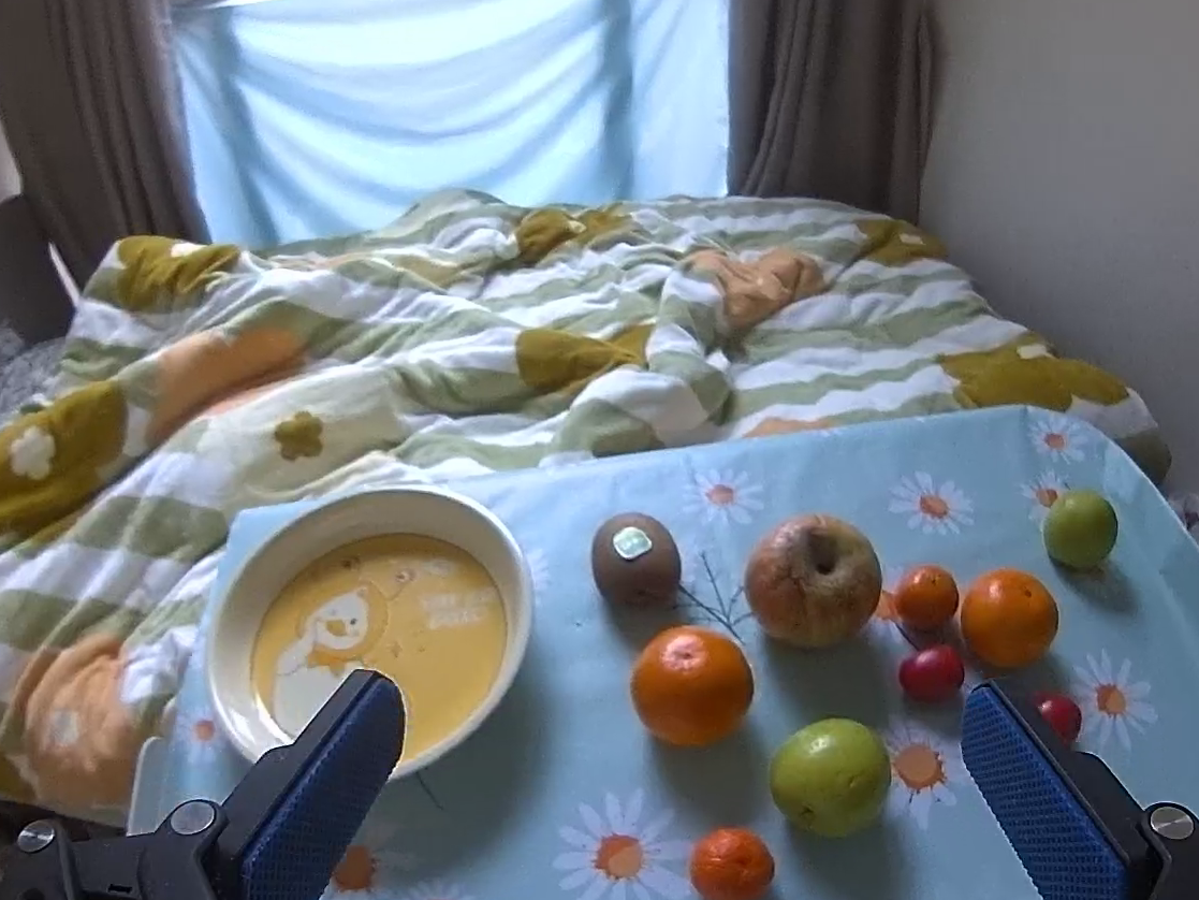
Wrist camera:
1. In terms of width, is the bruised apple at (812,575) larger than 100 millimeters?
no
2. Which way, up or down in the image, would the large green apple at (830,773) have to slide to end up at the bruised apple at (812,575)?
up
